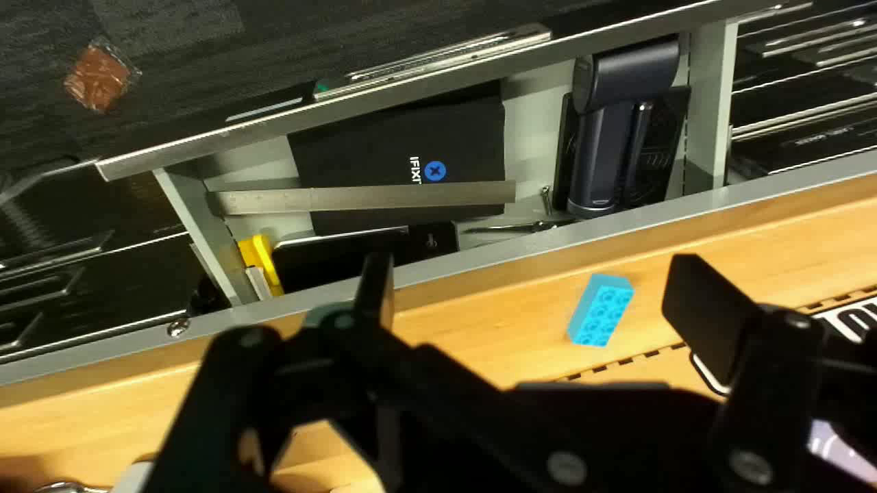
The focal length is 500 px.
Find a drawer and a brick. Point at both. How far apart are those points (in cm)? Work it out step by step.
Drawer: at (261, 133), depth ≈ 44.9 cm
Brick: at (599, 311), depth ≈ 45.2 cm
Offset across the image ≈ 34.3 cm
Depth offset = 45.2 - 44.9 = 0.3 cm
Total distance = √(offset across the image² + depth offset²) = √(34.3² + 0.3²) = 34.3 cm
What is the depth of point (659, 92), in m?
0.478
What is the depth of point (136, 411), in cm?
45.8
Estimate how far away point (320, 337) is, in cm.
11.1
